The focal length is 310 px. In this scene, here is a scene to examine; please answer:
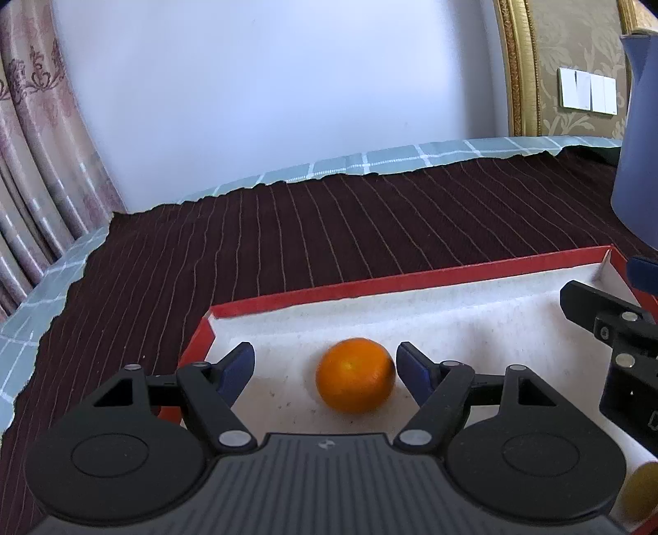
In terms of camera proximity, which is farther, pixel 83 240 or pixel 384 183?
pixel 83 240

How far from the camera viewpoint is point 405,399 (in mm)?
163

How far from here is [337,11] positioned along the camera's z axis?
0.495 metres

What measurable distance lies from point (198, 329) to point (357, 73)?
655 millimetres

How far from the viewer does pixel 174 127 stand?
73.3 centimetres

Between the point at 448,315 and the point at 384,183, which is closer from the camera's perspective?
the point at 448,315

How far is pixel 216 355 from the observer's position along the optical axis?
0.206m

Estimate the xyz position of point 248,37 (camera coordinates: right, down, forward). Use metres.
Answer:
(-0.186, -0.563, 0.556)

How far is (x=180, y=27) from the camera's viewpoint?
53.3 cm

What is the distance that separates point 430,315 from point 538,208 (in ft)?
0.653

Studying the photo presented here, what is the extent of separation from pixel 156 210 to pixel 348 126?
47.7 cm

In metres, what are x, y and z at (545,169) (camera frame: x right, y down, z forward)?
(0.301, -0.144, 0.327)

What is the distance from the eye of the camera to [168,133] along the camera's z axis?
2.447 ft

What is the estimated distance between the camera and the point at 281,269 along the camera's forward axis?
11.27 inches

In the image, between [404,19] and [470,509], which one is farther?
[404,19]

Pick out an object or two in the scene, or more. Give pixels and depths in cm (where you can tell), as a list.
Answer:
- orange (356,375): 15.1 cm
- red-rimmed tray (411,280): 19.2 cm
- small yellow-brown fruit (640,490)

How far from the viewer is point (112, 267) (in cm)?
39.1

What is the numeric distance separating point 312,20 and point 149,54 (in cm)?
46.2
